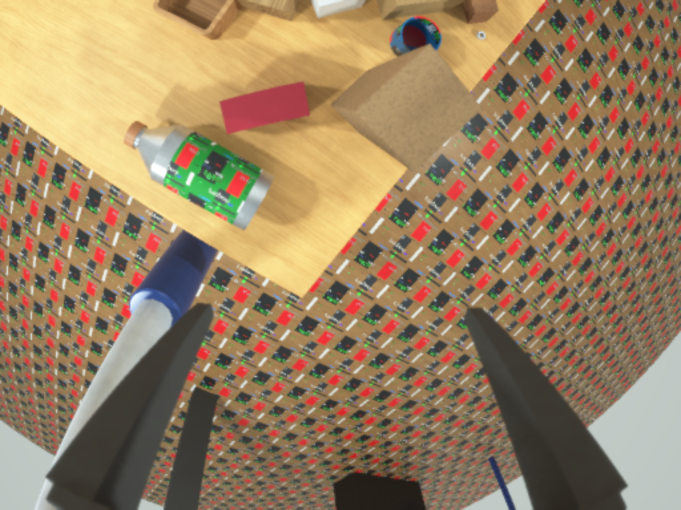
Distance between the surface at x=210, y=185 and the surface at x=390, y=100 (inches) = 8.2
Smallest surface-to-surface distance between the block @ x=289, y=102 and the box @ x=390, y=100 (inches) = 1.0
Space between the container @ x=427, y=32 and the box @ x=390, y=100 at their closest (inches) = 1.5
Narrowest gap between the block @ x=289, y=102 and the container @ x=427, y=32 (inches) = 4.2
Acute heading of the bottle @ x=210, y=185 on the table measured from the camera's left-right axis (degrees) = 34
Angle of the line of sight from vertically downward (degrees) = 28
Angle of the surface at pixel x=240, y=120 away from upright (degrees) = 90
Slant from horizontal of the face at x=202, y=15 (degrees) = 0
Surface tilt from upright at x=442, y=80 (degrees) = 90
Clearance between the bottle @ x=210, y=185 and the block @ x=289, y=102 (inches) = 0.7
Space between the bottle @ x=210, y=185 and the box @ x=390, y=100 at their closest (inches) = 3.8
